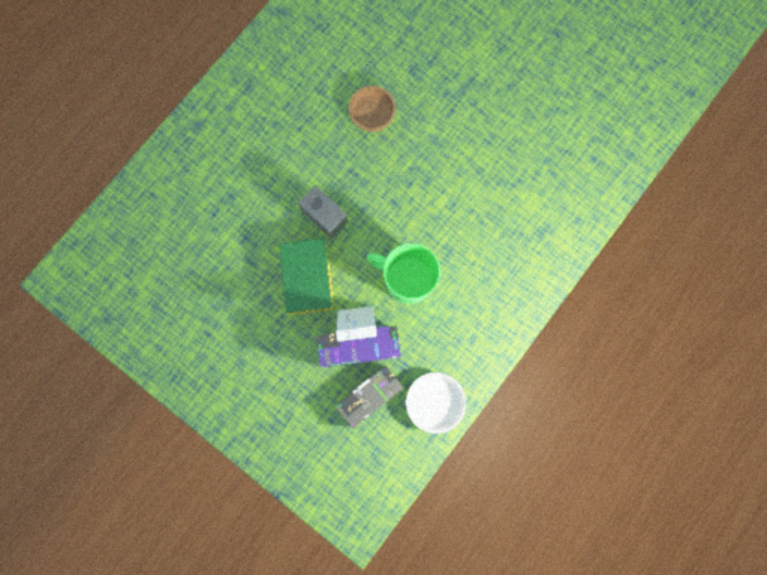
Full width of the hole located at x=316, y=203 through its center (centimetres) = 2
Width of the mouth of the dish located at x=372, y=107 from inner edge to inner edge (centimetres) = 6
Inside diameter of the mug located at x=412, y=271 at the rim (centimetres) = 7
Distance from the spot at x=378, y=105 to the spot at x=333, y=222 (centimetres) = 21
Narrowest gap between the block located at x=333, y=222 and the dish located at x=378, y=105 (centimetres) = 12
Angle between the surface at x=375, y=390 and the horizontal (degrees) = 0
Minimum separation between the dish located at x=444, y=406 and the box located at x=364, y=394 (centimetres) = 1
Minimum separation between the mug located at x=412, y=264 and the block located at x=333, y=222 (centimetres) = 6
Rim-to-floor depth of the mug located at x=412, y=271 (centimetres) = 8
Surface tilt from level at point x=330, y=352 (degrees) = 0
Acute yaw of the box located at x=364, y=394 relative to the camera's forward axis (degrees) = 50
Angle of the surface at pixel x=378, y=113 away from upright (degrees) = 90
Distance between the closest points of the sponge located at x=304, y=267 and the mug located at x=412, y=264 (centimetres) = 6
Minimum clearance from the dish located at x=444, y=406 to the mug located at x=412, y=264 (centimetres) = 10
